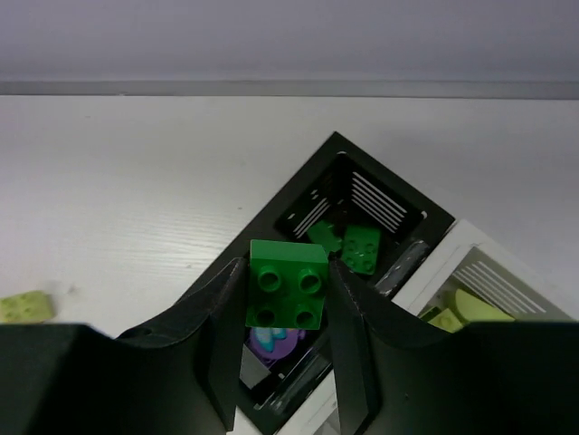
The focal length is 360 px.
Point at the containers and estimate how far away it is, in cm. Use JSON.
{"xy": [303, 177], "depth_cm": 26.1}
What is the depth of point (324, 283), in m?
0.138
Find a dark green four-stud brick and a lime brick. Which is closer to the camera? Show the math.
Dark green four-stud brick: pixel (287, 284), depth ~ 13.8 cm
Lime brick: pixel (26, 307), depth ~ 37.2 cm
Compare the depths: 13.8 < 37.2
Closer to the camera: dark green four-stud brick
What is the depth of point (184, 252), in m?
0.397
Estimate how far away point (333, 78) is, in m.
0.446
